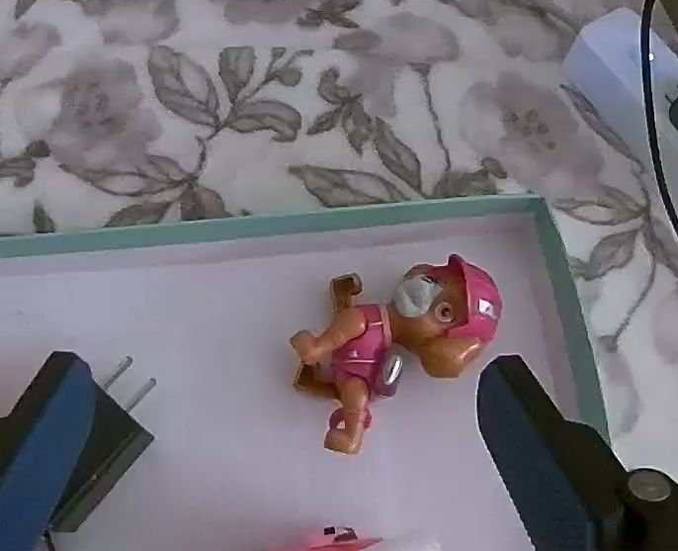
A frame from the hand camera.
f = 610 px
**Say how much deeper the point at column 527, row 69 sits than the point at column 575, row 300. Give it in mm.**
75 millimetres

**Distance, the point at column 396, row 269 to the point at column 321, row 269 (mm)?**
31 millimetres

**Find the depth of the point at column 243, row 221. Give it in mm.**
223 millimetres

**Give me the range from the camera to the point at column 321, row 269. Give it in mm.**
248 millimetres

